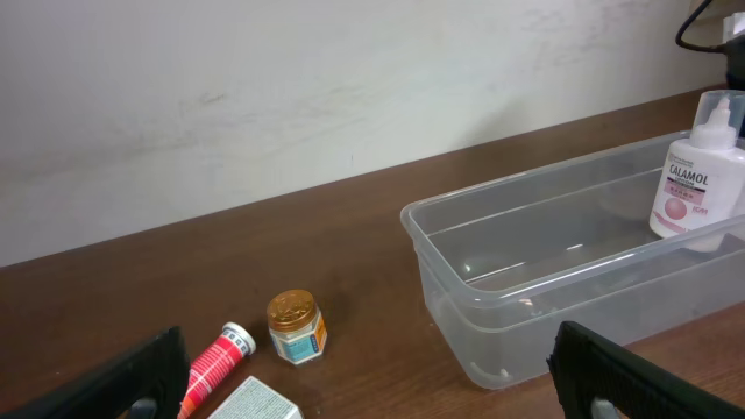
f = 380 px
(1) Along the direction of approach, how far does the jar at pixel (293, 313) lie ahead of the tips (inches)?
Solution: 6.2
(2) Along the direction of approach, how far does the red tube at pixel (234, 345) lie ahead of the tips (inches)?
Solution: 6.2
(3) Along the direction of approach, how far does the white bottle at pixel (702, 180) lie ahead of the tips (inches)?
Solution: 9.3
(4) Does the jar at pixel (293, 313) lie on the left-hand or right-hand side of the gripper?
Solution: left
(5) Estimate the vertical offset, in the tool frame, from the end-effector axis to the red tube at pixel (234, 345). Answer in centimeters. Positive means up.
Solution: -16.2
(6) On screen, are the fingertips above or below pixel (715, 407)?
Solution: above
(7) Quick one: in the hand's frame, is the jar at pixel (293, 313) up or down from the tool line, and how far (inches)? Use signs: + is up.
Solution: -5.1
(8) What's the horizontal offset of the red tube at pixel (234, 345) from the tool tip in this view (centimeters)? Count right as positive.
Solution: -11.4
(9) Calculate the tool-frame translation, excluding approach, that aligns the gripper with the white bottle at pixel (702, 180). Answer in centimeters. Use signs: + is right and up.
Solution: +28.9, -4.9
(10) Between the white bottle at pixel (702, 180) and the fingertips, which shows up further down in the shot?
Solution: the fingertips
